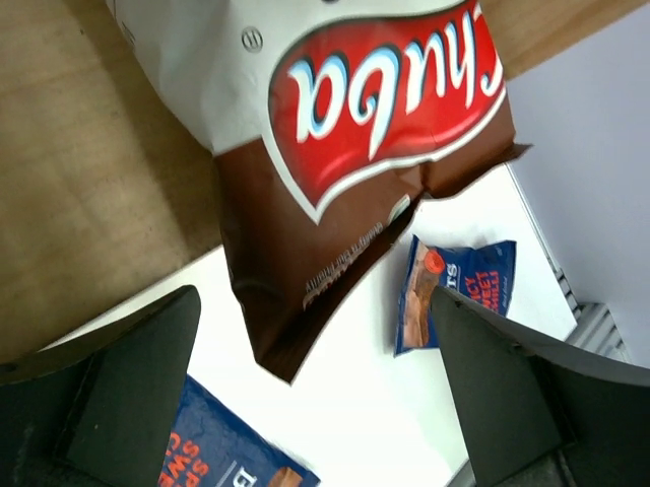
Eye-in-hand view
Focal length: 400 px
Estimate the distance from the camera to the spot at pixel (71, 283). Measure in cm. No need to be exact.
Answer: Roughly 14 cm.
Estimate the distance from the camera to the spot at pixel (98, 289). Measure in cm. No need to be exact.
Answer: Roughly 14 cm.
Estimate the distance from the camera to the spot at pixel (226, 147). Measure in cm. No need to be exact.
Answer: Roughly 11 cm.
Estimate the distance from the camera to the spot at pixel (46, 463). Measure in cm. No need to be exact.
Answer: Roughly 7 cm.
